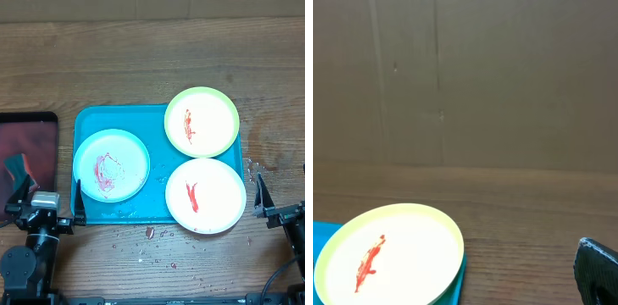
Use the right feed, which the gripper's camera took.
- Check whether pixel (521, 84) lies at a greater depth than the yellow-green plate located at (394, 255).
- yes
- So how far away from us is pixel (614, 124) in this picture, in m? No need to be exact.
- That's 0.57 m.
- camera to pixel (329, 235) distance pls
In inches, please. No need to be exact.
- 17 in, roughly.
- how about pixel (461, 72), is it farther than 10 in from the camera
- yes
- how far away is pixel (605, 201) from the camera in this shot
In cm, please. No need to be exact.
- 52 cm or so.
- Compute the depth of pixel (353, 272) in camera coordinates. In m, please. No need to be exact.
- 0.34 m, roughly.
